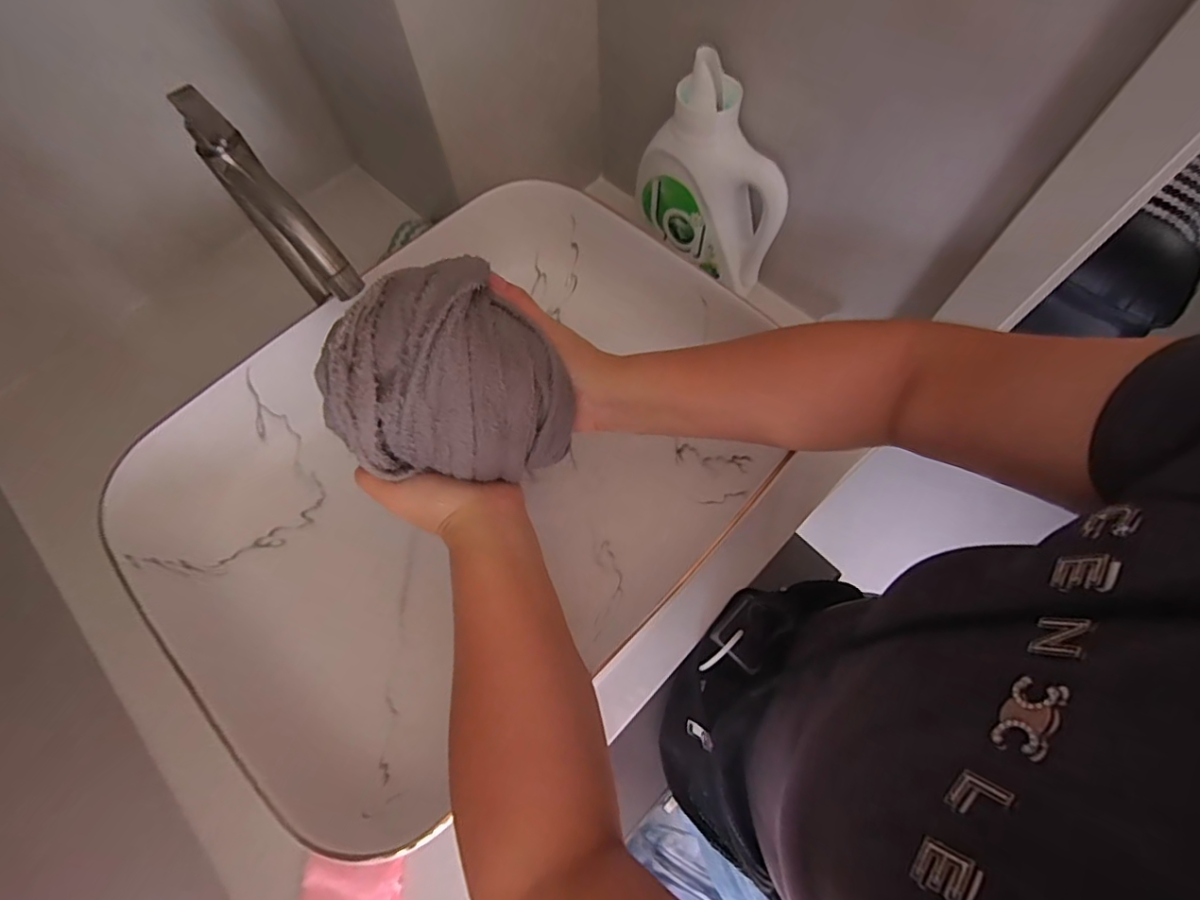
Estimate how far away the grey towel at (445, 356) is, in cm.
35.2
